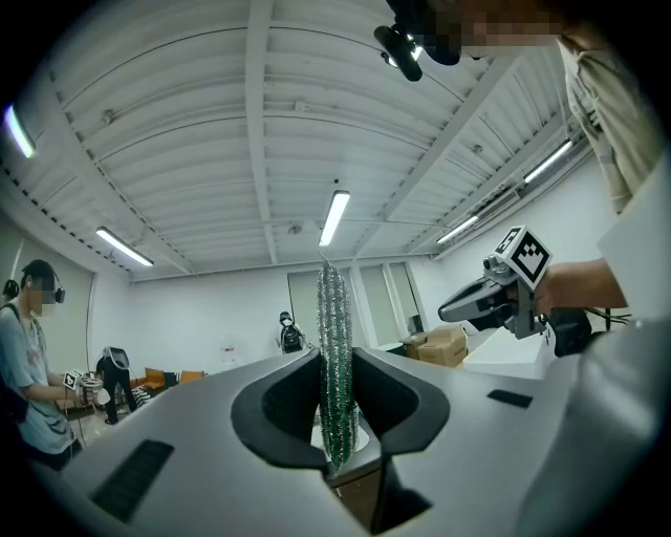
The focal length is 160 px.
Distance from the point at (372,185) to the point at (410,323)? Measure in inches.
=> I'd say 136.6 in.
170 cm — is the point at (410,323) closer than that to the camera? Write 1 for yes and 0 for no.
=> 0
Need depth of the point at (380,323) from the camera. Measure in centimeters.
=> Estimated at 359.9 cm.
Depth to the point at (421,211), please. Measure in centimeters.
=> The point at (421,211) sits about 270.6 cm away.
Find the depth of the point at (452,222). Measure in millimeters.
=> Depth: 2899 mm.
